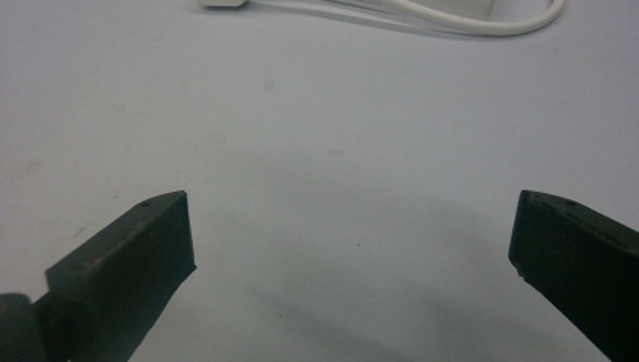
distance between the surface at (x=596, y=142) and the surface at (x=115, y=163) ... 228mm
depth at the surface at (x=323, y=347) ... 110mm
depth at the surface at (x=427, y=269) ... 123mm
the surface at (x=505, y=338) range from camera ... 110mm
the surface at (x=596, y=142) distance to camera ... 153mm
